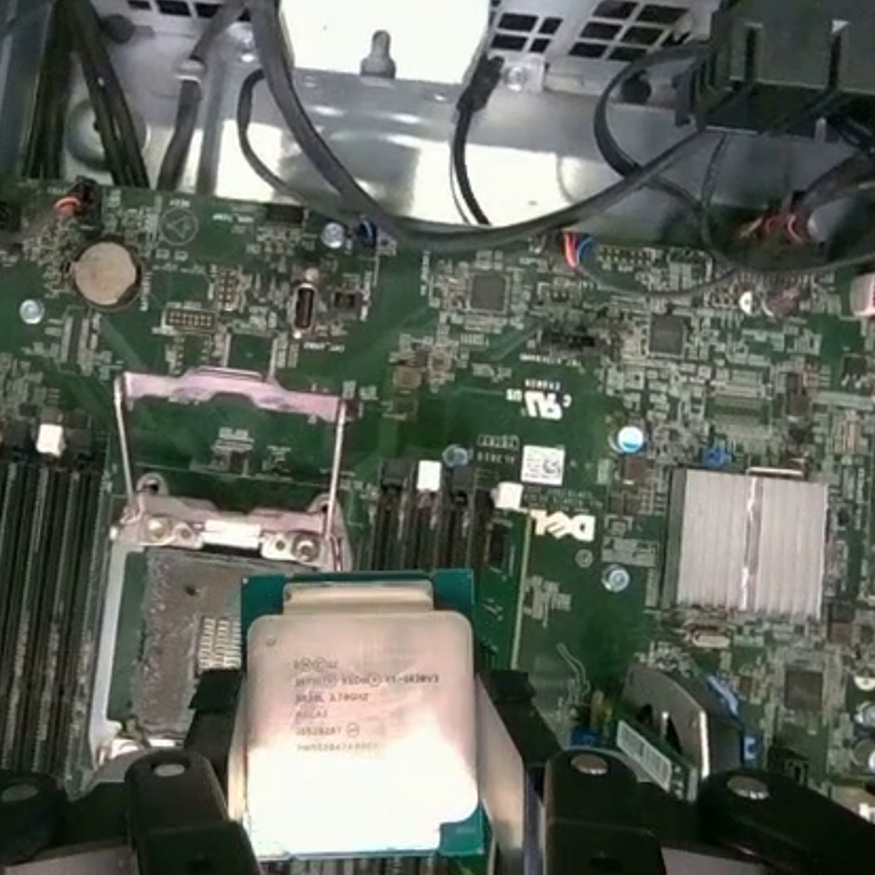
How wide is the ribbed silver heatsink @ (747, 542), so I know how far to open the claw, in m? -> 0.047
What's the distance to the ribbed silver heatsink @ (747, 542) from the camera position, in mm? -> 252
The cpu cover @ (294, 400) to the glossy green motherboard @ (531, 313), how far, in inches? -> 3.2
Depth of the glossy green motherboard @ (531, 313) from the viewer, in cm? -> 26.9
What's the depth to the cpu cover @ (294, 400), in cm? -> 26.4
